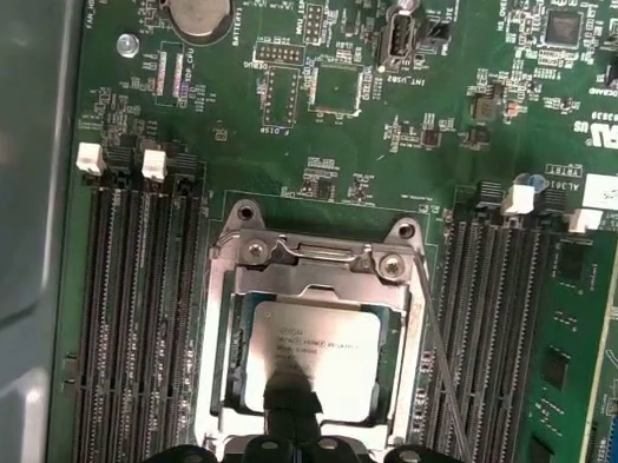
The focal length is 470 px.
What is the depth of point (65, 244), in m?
0.16
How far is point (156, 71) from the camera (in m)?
0.16
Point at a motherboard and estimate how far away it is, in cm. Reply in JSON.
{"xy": [347, 151], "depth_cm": 16.2}
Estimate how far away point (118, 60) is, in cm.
16.1
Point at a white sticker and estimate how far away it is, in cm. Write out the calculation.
Position in the image: (603, 189)
Edges: (601, 209), (605, 176)
Size in the image = sqrt((605 - 601)**2 + (209 - 176)**2) = 33 px
Real size ~ 1.2 cm
Depth = focal length * real size / size in the image = 470 * 1.2 / 33 = 17.1 cm
